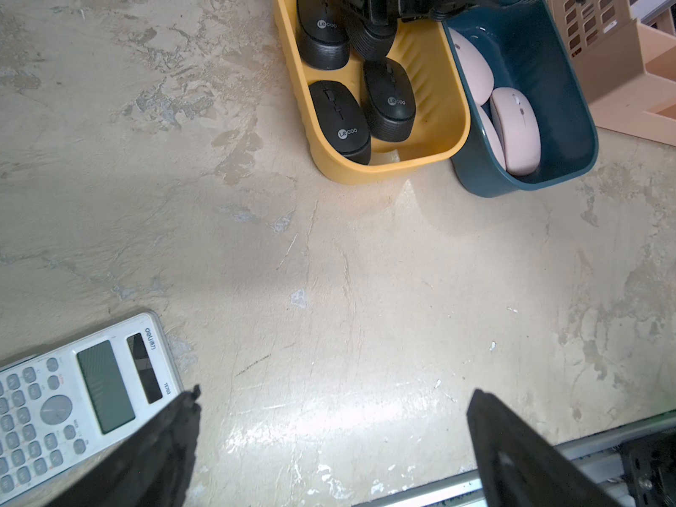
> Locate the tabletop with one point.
x=342, y=263
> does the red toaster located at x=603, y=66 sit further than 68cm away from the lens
I can't spot any red toaster.
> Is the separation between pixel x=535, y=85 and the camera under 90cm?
Yep
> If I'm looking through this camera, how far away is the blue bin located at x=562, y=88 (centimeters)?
33cm
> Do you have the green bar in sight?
Nope
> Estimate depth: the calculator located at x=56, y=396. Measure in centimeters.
20cm
